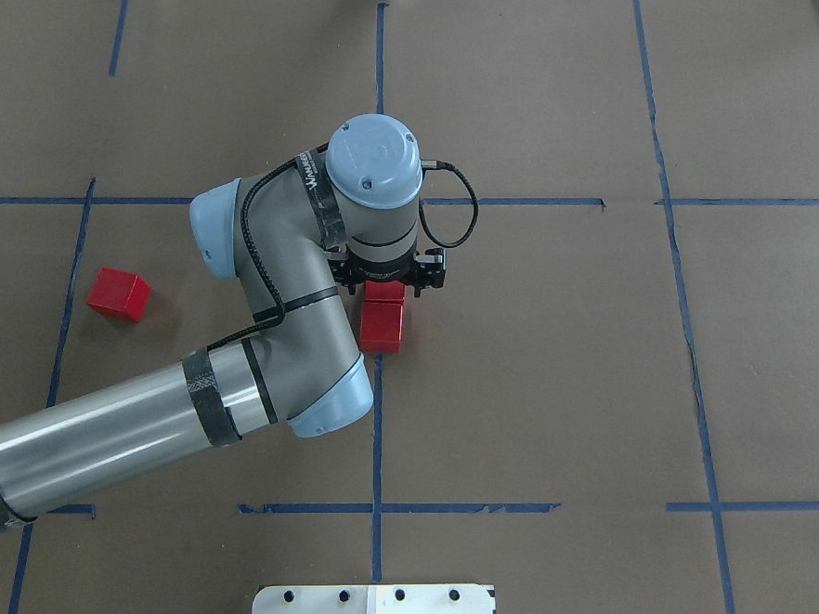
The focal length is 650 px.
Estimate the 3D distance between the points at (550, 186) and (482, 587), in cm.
51.9
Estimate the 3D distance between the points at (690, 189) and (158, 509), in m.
0.80
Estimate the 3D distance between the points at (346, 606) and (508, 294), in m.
0.42
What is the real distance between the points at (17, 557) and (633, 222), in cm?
86.5
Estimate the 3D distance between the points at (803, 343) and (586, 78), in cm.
47.3
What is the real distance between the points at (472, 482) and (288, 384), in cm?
35.8
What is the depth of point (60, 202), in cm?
89.4
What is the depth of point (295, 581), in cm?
72.3
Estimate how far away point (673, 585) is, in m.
0.73
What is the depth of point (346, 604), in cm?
70.8
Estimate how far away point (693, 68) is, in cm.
98.1
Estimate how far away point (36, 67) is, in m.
0.97
